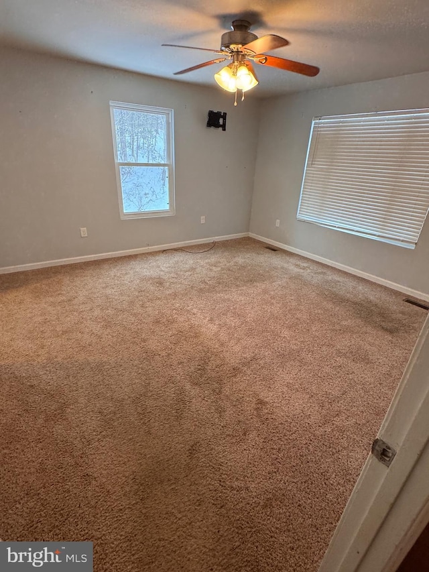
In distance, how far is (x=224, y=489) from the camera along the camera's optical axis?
4.10ft

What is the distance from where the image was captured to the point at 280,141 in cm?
424

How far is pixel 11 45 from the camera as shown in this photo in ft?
8.35

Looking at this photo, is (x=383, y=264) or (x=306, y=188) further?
(x=306, y=188)

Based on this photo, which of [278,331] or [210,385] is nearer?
[210,385]

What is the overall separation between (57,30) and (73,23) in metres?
0.26

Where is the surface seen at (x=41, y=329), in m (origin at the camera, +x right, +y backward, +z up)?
(-1.45, -2.28, -0.36)

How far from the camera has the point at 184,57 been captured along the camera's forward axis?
2.61 meters

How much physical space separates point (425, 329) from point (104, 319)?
2452 mm

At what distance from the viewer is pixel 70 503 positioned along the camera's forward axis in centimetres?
117

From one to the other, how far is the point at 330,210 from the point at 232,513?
3.64 meters

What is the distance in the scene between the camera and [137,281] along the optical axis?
3225 millimetres

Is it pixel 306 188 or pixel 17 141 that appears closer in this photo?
pixel 17 141

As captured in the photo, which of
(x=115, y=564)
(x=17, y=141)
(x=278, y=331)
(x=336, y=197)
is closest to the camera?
(x=115, y=564)

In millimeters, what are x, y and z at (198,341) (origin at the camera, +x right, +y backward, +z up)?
(-129, -2232, -456)

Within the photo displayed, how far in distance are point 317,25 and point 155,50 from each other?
4.66 ft

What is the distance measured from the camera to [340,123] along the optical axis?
135 inches

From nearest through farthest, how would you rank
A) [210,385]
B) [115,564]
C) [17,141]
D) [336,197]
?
[115,564] < [210,385] < [17,141] < [336,197]

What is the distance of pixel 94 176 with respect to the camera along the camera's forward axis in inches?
134

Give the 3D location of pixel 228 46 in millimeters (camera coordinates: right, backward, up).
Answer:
(98, -1943, 1706)

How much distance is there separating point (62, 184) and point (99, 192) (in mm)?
421

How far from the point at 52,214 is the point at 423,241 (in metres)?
4.27

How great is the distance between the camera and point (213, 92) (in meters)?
3.87
